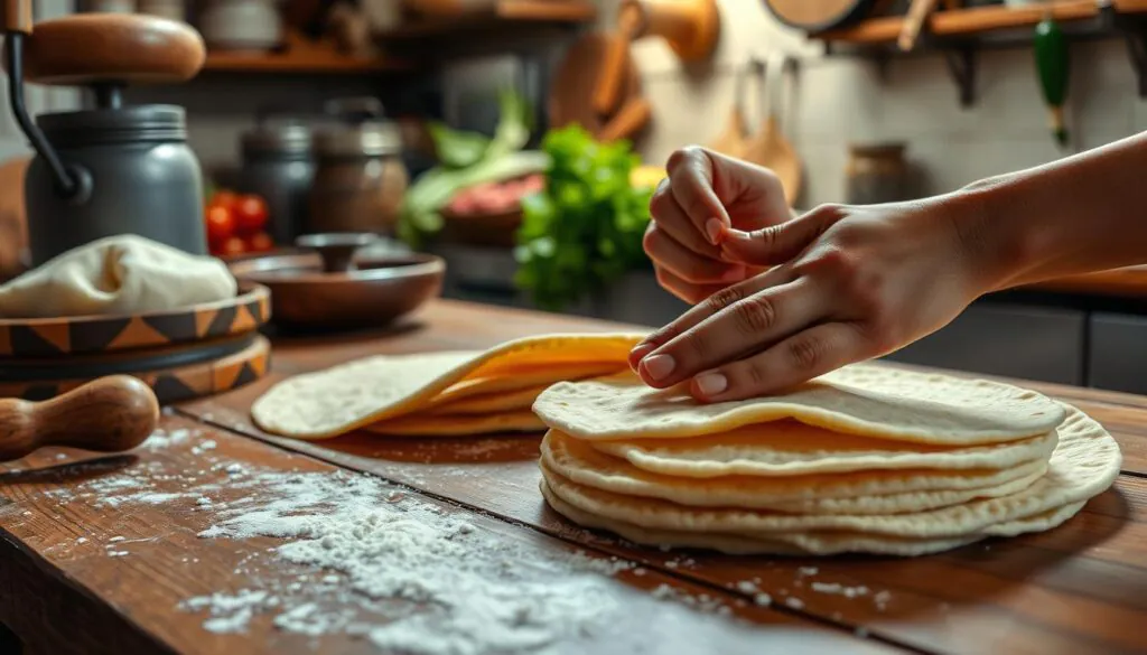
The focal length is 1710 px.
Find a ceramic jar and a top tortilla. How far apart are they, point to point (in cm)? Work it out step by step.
Ceramic jar: pixel (356, 172), depth ≈ 210.8 cm
Top tortilla: pixel (809, 406), depth ≈ 85.4 cm
Offset in the image plane ≈ 44.8 cm
Depth offset = 210.8 - 85.4 = 125.4 cm
Distance = √(offset in the image plane² + depth offset²) = √(44.8² + 125.4²) = 133.2 cm
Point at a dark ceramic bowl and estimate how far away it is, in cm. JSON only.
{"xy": [342, 288], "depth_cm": 130.8}
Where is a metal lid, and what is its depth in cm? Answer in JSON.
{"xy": [115, 125], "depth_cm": 118.9}
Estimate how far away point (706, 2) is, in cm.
216.3
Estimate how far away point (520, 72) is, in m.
2.512
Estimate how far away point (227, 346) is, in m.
1.144
